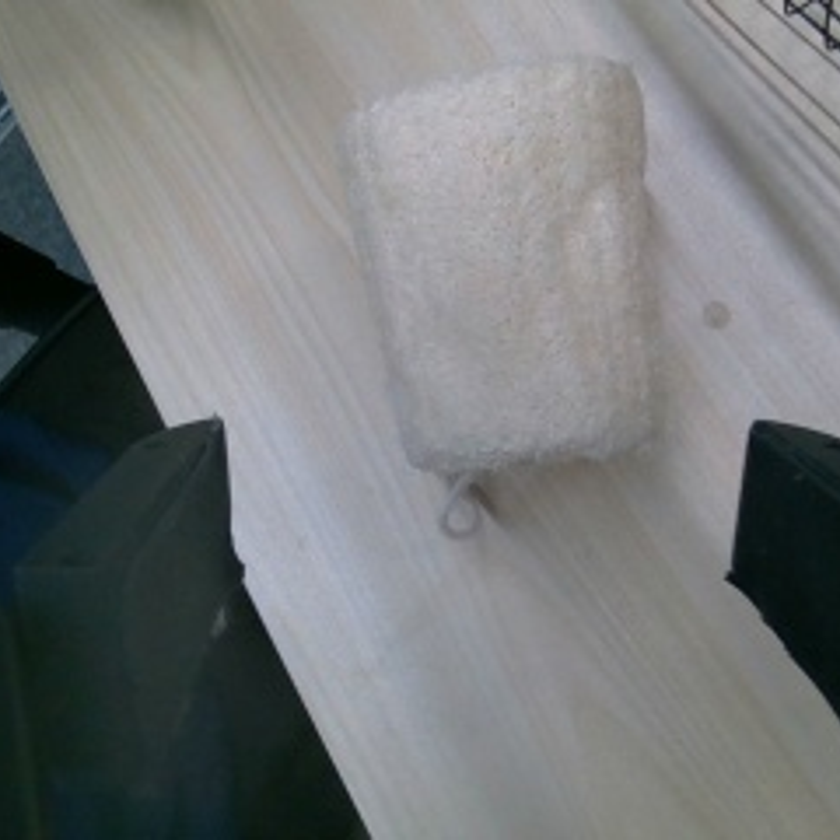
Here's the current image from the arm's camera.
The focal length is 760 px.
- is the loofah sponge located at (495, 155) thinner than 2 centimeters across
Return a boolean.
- false
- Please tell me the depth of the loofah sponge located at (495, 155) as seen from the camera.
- I'd estimate 14.0 centimeters.
